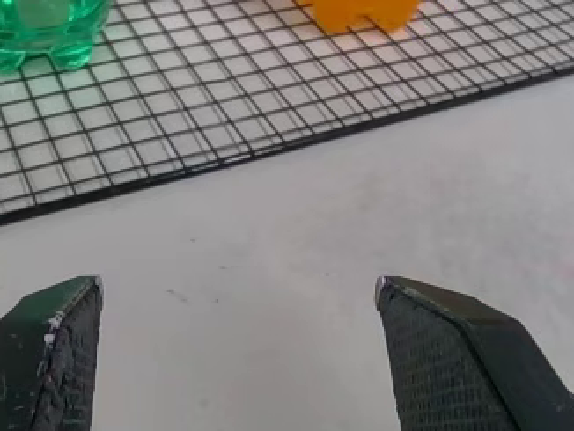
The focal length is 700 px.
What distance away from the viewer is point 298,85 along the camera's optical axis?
0.28 metres

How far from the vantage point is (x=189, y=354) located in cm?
18.5

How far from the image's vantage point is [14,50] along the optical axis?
0.25 m

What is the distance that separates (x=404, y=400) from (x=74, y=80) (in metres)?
0.21

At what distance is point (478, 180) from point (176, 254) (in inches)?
4.40

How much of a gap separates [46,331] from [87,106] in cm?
19.7

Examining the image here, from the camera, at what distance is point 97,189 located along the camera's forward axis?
0.22m

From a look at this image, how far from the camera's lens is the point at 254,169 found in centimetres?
24.1

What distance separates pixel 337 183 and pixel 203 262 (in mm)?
59

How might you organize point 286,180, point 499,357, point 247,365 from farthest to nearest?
point 286,180, point 247,365, point 499,357

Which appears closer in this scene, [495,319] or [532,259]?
[495,319]

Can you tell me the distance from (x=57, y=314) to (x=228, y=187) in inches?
6.20

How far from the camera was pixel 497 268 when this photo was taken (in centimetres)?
22.8

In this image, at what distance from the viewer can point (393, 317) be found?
106 millimetres

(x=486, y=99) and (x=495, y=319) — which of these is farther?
(x=486, y=99)

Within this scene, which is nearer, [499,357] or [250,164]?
[499,357]

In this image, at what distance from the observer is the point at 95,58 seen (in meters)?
0.28

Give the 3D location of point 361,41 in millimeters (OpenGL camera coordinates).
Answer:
(31, 75, -311)

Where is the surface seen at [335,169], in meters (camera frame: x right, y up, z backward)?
(0.016, 0.016, -0.248)

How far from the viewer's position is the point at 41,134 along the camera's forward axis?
0.793 ft

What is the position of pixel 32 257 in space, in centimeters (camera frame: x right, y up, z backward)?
(-7.6, -1.3, -20.0)

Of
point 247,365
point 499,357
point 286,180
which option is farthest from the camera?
point 286,180

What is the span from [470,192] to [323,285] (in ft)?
0.23
